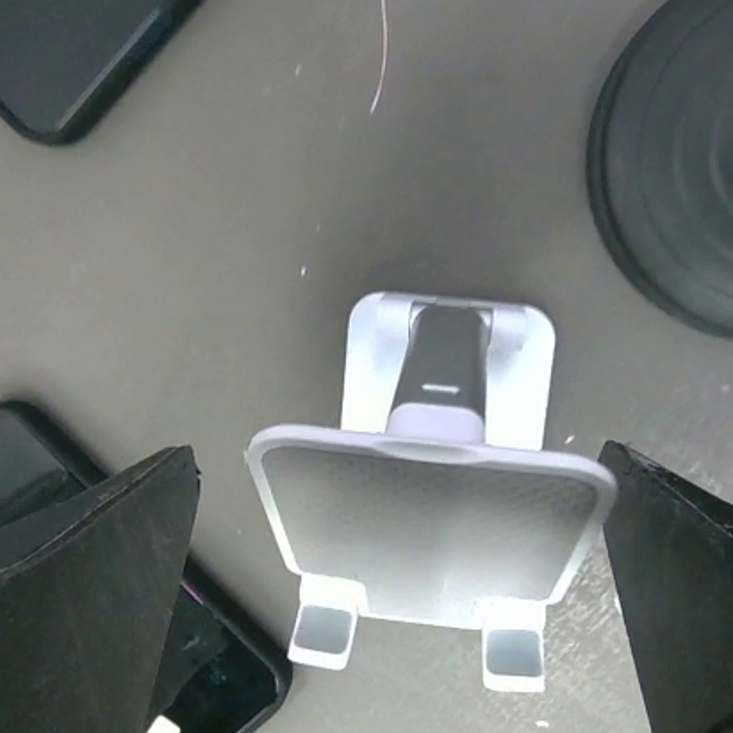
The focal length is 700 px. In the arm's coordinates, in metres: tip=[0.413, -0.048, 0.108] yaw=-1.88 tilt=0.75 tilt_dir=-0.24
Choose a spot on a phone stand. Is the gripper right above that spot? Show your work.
Phone stand: pixel (428, 514)
Spot straight below the gripper: (393, 463)
Gap right in the image ≈ 0.008 m
Gap up in the image ≈ -0.006 m
Image right, in the arm's axes = (cos(yaw), sin(yaw)) = (cos(-1.88), sin(-1.88)) = (-0.304, -0.953)
Image up, in the arm's axes = (-sin(yaw), cos(yaw)) = (0.953, -0.304)
Move = gap right * image right + gap up * image up = 0.008 * (-0.304, -0.953) + (-0.006) * (0.953, -0.304) = (-0.008, -0.006) m
Goal = tip + move = (0.413, -0.048) + (-0.008, -0.006) = (0.405, -0.054) m
Distance to move = sqrt((-0.008)^2 + (-0.006)^2) = 0.010 m
Lined up (within 0.02 m)? 0.010 < 0.02, so yes
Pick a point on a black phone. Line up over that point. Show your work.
Black phone: pixel (223, 680)
Spot straight below the gripper: (393, 463)
Gap right in the image ≈ -0.069 m
Gap up in the image ≈ -0.103 m
Image right, in the arm's axes = (cos(yaw), sin(yaw)) = (cos(-1.88), sin(-1.88)) = (-0.304, -0.953)
Image up, in the arm's axes = (-sin(yaw), cos(yaw)) = (0.953, -0.304)
Move = gap right * image right + gap up * image up = -0.069 * (-0.304, -0.953) + (-0.103) * (0.953, -0.304) = (-0.077, 0.097) m
Goal = tip + move = (0.413, -0.048) + (-0.077, 0.097) = (0.336, 0.049) m
Distance to move = sqrt((-0.077)^2 + 0.097^2) = 0.124 m
Lined up before moving (within 0.02 m)? 0.124 >= 0.02, so no
